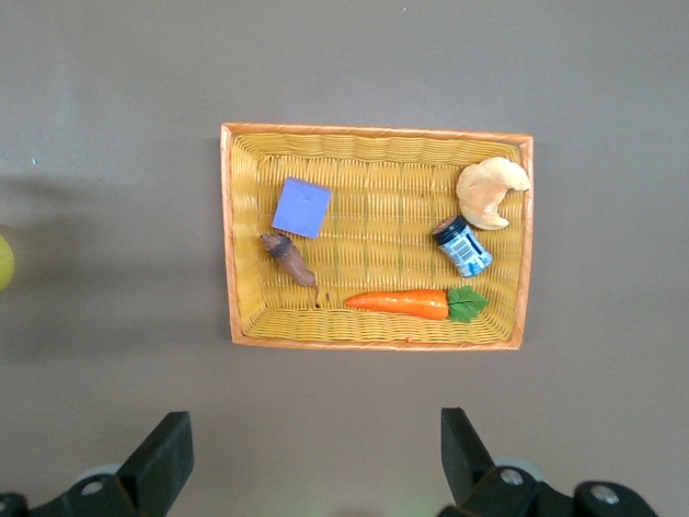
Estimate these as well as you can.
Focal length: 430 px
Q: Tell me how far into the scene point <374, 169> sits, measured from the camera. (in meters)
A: 0.585 m.
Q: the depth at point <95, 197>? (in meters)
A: 0.589 m.
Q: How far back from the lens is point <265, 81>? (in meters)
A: 0.571 m.
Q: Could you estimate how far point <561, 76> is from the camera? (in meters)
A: 0.578 m.
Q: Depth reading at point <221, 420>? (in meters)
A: 0.640 m.
